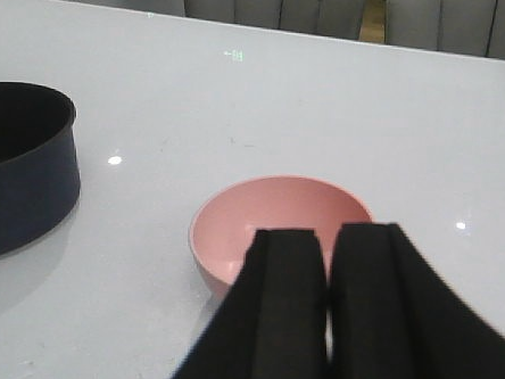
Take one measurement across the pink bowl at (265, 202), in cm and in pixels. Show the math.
True size ≈ 13.2 cm
Edge pixels: (191, 250), (364, 205)
Size in the image = √((364 - 191)² + (250 - 205)²) = 179 px
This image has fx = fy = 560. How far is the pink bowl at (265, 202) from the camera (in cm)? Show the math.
Distance = focal length · true size / size in the image = 560 · 13.2 / 179 = 41.3 cm
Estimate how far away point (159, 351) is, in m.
0.373
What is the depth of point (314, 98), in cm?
73.3
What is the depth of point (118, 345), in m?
0.375
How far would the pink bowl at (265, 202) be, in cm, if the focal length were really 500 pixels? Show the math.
Distance = focal length · true size / size in the image = 500 · 13.2 / 179 = 36.9 cm
